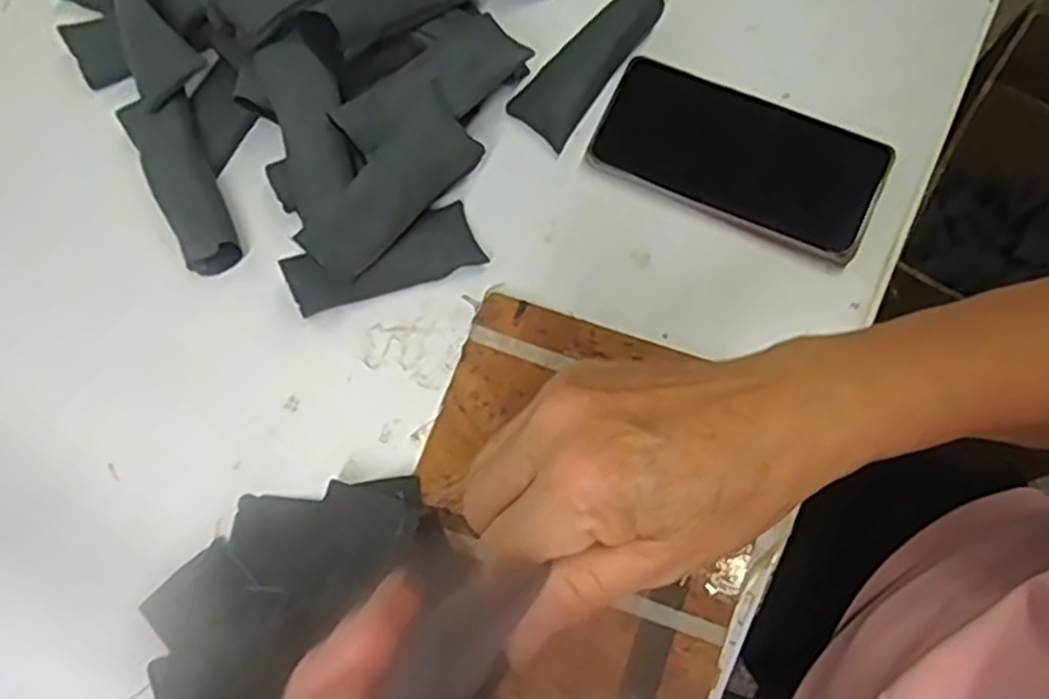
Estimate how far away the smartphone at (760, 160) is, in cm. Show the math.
Edges: (606, 109), (871, 208)
Actual size across the line of sight ~ 16.0 cm
Size in the image = sqrt((871 - 606)**2 + (208 - 109)**2) = 283 px
Focal length ~ 780 px
Depth = focal length * actual size / size in the image = 780 * 16.0 / 283 = 44.1 cm
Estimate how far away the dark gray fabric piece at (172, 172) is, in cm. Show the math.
Edges: (141, 101), (218, 274)
Actual size across the line of sight ~ 10.7 cm
Size in the image = sqrt((218 - 141)**2 + (274 - 101)**2) = 189 px
Depth = focal length * actual size / size in the image = 780 * 10.7 / 189 = 44.2 cm
